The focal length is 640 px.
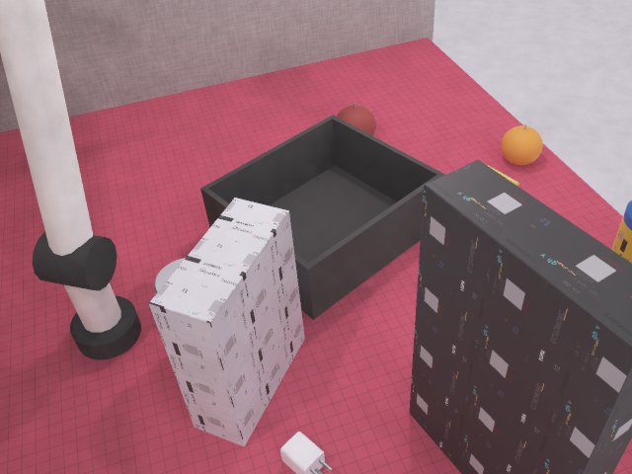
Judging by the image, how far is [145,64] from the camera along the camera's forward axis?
1.162 meters

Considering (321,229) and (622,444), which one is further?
(321,229)

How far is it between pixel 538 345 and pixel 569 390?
35 millimetres

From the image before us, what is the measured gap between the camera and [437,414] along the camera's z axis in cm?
61.9

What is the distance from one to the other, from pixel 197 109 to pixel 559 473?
0.902 metres

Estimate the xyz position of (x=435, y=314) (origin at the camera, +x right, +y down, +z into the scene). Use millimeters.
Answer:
(101, 66, 538)

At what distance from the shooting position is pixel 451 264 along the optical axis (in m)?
0.483

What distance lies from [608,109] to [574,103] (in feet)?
0.435

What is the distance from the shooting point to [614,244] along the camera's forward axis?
790 mm

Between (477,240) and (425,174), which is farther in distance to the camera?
(425,174)

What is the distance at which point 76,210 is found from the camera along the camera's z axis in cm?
65.2

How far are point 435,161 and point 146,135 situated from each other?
50.2 cm

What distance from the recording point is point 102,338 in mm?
741

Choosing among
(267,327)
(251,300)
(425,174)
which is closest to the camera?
(251,300)

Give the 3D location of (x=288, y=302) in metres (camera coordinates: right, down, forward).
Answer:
(-0.029, 0.071, 0.686)

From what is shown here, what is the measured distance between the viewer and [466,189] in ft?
1.521

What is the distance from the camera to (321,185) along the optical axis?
97.7 centimetres
